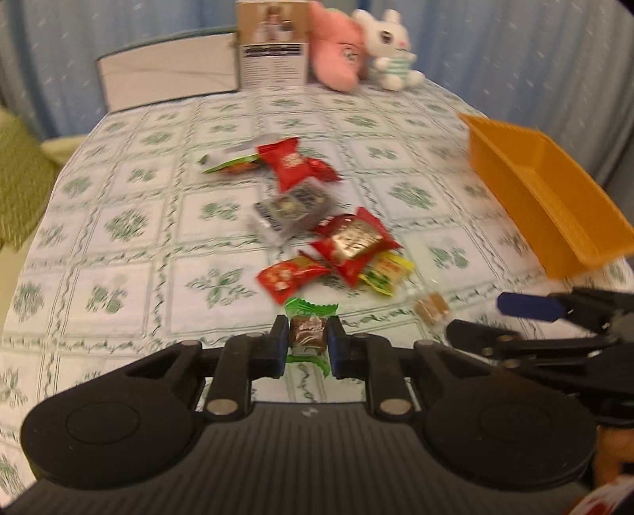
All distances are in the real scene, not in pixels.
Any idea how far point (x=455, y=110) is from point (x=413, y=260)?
It's about 44.8 cm.

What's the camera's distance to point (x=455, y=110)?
Around 50.6 cm.

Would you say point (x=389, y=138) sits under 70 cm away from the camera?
Yes.

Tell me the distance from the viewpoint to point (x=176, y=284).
21.5 cm, roughly.

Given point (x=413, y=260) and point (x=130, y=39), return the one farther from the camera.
Point (x=130, y=39) is deeper.

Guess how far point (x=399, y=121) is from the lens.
42.5 cm from the camera.

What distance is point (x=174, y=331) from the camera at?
It's about 18.9 cm away.

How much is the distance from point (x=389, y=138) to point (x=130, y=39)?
Best guess: 85.3 cm.

